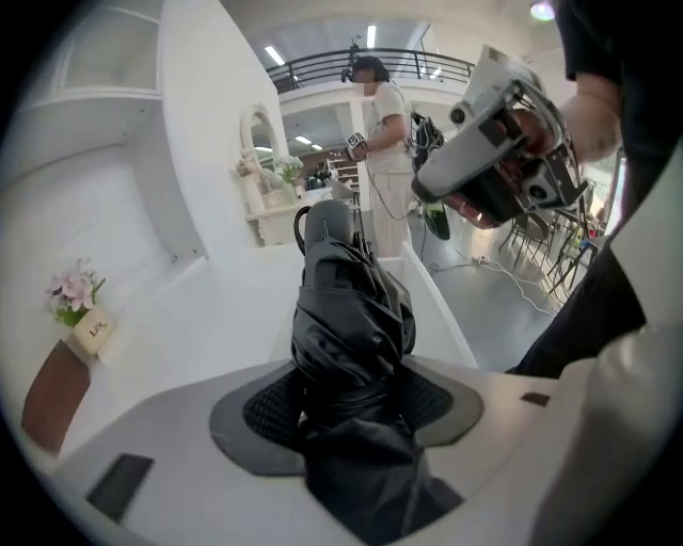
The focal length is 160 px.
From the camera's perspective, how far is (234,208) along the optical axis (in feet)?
2.56

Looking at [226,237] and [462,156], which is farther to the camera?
[226,237]

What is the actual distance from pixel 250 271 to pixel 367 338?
1.071ft

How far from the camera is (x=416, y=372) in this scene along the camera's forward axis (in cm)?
7.6

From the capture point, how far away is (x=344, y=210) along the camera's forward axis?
0.12 meters

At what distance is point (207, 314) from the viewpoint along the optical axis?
0.722ft

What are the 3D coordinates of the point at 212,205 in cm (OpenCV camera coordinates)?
(-64.6, -33.8, 62.2)

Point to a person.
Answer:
[379,118]

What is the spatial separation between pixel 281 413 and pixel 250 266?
34.2 centimetres

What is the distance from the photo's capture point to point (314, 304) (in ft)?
0.30

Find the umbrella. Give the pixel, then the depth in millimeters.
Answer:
[347, 321], 86 millimeters

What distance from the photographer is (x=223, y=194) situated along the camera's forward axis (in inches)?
27.11

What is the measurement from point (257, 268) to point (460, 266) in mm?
1798

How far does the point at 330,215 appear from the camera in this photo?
11.0 cm

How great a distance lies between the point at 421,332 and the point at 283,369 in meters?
0.24

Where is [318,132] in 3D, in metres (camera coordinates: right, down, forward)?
(-0.678, -3.653, 3.329)

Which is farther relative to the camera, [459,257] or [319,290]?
[459,257]

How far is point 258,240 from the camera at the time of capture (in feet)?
3.36

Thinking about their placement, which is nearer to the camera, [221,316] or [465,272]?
[221,316]
